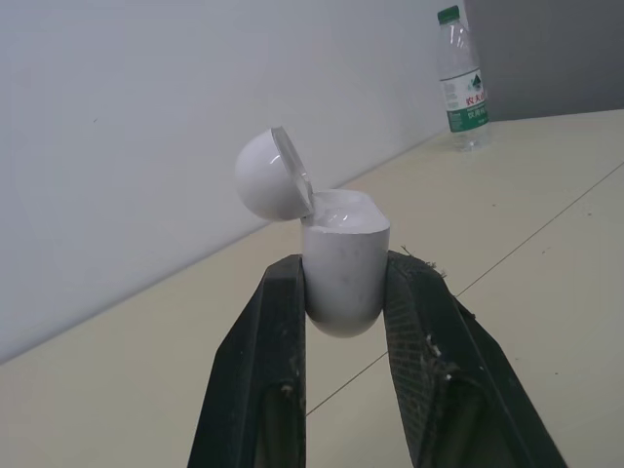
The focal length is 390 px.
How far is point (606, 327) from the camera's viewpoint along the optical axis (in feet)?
0.817

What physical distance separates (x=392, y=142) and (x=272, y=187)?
78.6cm

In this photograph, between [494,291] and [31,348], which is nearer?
[494,291]

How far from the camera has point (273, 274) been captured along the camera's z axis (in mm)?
81

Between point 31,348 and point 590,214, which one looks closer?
point 590,214

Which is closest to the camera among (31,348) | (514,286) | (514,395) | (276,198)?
(514,395)

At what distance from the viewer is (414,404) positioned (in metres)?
0.070

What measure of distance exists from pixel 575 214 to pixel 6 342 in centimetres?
73.0

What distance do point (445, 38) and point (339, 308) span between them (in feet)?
2.269

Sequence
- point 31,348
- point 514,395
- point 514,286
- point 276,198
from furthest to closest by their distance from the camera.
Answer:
point 31,348 → point 514,286 → point 276,198 → point 514,395

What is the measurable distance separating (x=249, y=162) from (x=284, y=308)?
3.1 centimetres

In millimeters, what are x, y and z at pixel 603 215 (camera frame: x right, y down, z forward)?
(276, -17, 367)

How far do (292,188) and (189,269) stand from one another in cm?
57.6

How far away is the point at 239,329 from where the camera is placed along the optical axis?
7.0cm

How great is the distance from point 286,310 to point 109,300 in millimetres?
611

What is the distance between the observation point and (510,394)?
60 mm

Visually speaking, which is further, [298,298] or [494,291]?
[494,291]

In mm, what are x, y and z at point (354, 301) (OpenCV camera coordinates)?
(8, 15, 85)

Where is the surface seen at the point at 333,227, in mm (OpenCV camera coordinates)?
(4, -1, 83)

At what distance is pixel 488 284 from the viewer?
32.9cm

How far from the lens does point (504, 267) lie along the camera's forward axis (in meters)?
0.344

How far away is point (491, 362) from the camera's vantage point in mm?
65

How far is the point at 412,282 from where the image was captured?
3.01 inches
